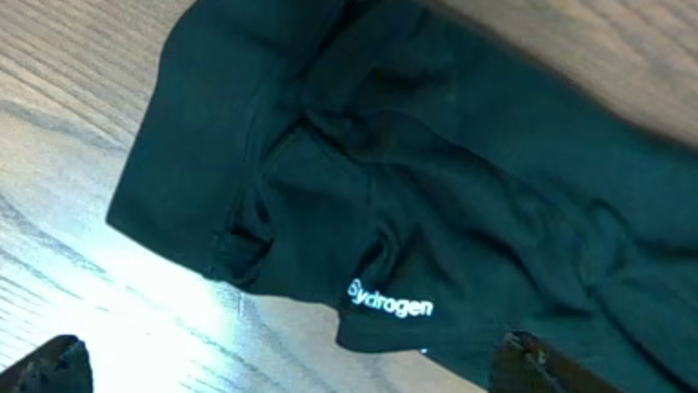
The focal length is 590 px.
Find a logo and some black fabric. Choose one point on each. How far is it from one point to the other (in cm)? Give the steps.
Logo: pixel (404, 308), depth ≈ 33.9 cm
Black fabric: pixel (371, 164), depth ≈ 33.9 cm
Offset in the image plane ≈ 8.5 cm
Depth offset = 33.9 − 33.9 = 0.0 cm
Straight-line distance = √(offset in the image plane² + depth offset²) = √(8.5² + 0.0²) = 8.5 cm
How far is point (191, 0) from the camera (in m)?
0.336
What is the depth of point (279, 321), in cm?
33.9
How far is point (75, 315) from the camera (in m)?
0.331
